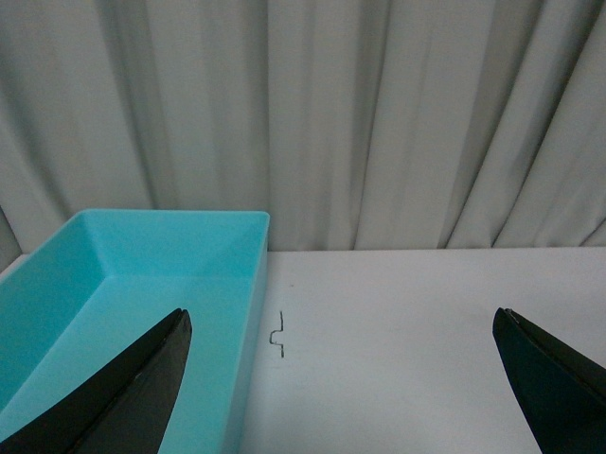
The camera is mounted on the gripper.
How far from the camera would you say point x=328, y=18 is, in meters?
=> 0.389 m
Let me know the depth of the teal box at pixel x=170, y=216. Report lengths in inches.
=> 18.4 in
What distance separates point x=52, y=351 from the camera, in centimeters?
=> 40.6 cm
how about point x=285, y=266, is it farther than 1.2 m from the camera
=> no
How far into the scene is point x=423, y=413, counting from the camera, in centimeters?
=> 35.2 cm
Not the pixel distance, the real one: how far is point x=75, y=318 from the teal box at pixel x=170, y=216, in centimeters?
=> 16.5 cm
